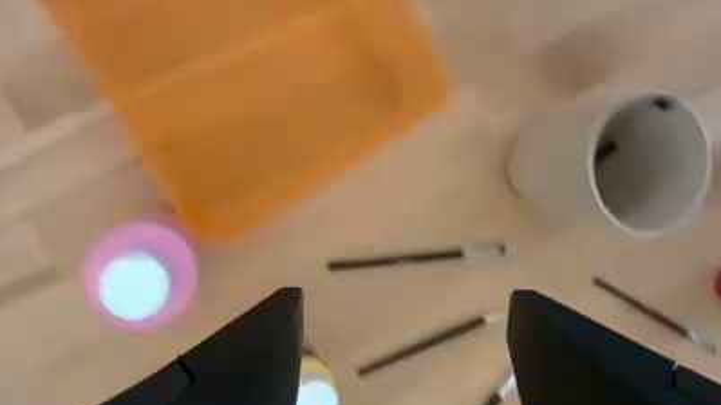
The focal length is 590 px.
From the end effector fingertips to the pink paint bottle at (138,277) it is 0.160 meters.
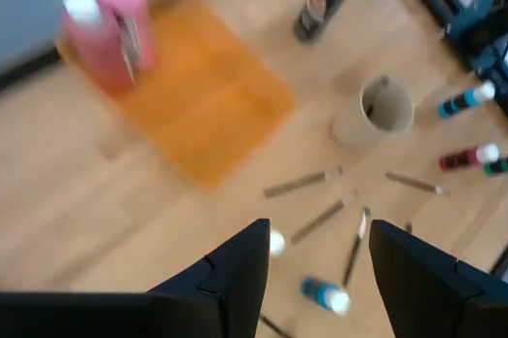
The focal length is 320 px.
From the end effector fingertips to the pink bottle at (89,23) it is 0.331 meters.
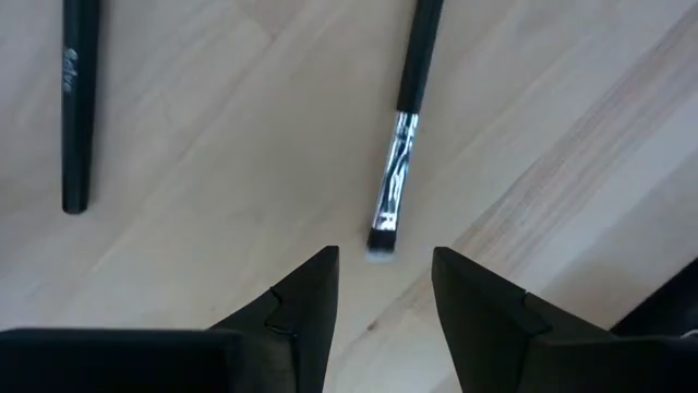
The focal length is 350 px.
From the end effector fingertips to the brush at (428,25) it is 0.073 meters.
